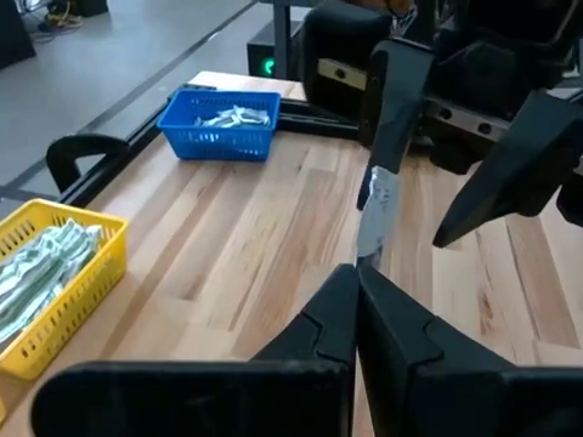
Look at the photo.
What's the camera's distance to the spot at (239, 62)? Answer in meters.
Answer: approximately 2.906 m
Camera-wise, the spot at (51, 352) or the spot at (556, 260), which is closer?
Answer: the spot at (51, 352)
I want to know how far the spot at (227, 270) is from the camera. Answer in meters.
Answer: approximately 0.409 m
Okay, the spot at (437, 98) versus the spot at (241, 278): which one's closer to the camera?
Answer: the spot at (437, 98)
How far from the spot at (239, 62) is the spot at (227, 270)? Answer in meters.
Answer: approximately 2.783 m
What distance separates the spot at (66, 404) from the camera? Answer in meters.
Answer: approximately 0.036 m
